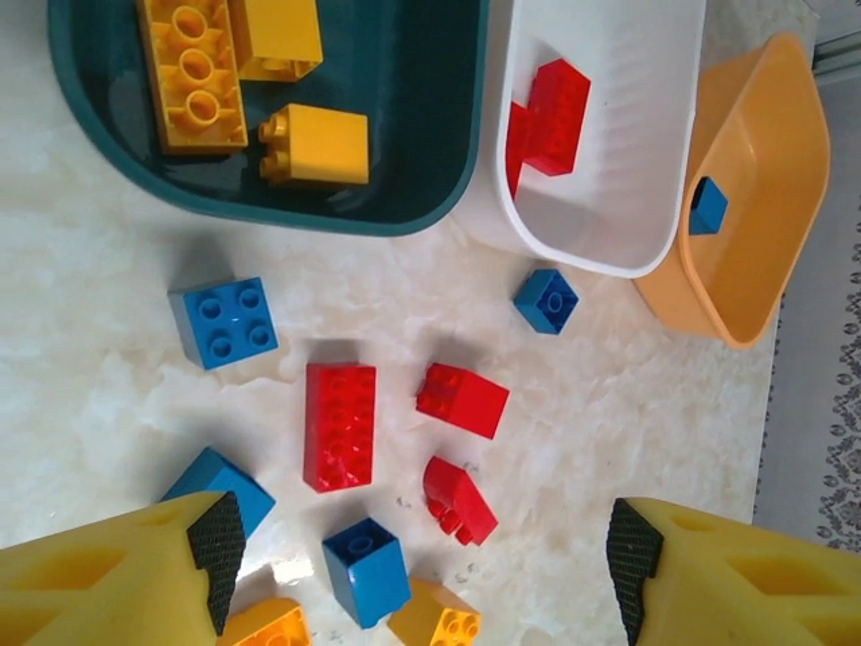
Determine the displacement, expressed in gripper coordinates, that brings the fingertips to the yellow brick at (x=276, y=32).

Left by 6.3 cm, then up by 8.6 cm, then forward by 18.1 cm.

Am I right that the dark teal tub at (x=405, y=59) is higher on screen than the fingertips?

Yes.

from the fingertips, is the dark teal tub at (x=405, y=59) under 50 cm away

Yes.

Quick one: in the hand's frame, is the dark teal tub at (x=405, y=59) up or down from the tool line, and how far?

Up by 7.7 cm.

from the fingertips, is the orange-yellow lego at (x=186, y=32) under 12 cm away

No.

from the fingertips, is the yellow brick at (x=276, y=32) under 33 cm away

Yes.

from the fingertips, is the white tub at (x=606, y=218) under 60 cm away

Yes.

